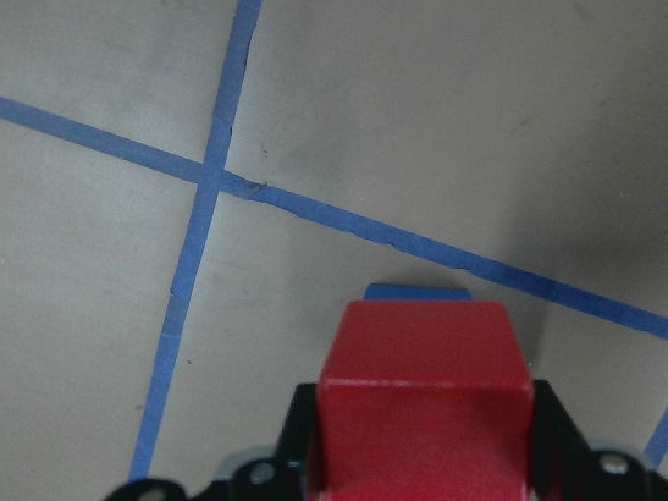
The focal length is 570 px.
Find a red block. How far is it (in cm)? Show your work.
Pixel: (426, 390)
Edge pixels: (318, 400), (531, 400)
Size in the image = 531 - 318 = 213 px
Actual size ≈ 5.0 cm
Distance = focal length · actual size / size in the image = 570 · 5.0 / 213 = 13.4 cm
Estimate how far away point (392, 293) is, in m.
0.26
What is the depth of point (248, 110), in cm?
24.9
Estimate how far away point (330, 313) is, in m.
0.27
